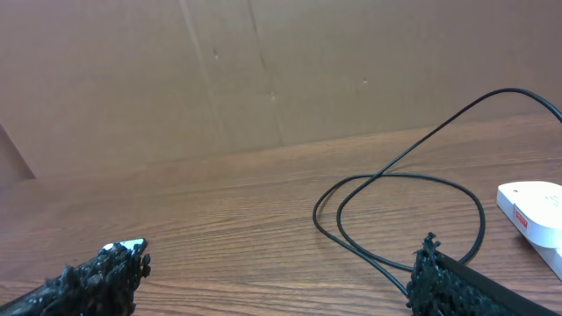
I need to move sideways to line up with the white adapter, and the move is 0.231 m right.
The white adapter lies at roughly 0.262 m from the camera.
